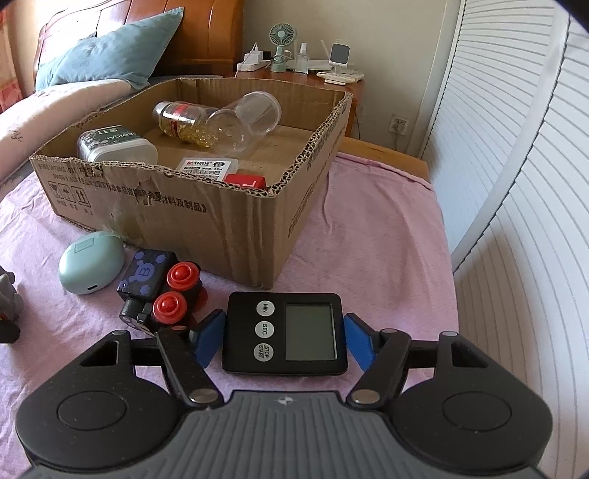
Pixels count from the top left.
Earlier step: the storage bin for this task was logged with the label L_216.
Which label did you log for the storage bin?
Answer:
L_216
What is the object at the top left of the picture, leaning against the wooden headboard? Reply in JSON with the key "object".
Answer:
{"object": "blue pillow"}
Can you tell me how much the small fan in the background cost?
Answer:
I can't tell what the fan cost from a photo.
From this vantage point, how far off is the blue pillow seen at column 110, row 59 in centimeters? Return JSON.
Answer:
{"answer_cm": 69.5}
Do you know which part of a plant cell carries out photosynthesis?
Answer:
Photosynthesis takes place in the chloroplasts.
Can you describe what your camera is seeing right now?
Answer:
My gripper is in front of a black device with a small screen on a pink cloth, with an open box of containers and other small items nearby and a bedroom behind.
